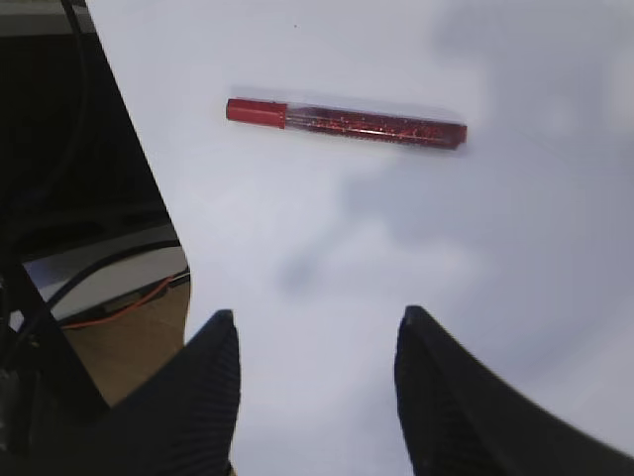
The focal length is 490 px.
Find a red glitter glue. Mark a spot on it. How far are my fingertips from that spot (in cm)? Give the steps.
Where the fingertips would meet: at (314, 322), depth ≈ 12.1 cm
Red glitter glue: at (348, 121), depth ≈ 26.1 cm
Forward = object depth − fingertip depth = 26.1 − 12.1 = 14.0 cm
Right of the fingertips ≈ 1.7 cm
Down from the fingertips ≈ -7.8 cm
Straight-line distance = √(forward² + right² + down²) = √(14.0² + 1.7² + (-7.8)²) = 16.1 cm
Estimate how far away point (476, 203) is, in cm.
27.4
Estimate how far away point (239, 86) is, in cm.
27.4
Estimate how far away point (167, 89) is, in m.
0.277
